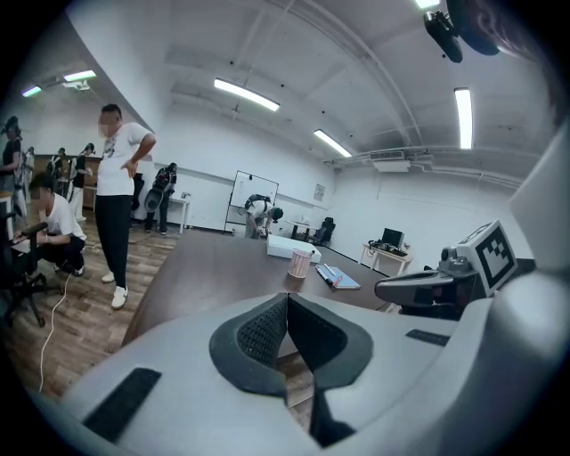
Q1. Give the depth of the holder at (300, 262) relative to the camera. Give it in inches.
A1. 21.2 in

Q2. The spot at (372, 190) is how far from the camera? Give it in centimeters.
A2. 367.0 cm

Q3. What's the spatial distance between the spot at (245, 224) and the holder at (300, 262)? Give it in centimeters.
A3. 324.2 cm

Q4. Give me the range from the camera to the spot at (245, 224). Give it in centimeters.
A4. 355.6 cm

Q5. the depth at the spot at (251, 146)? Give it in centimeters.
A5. 324.2 cm

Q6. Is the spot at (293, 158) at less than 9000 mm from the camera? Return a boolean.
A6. true

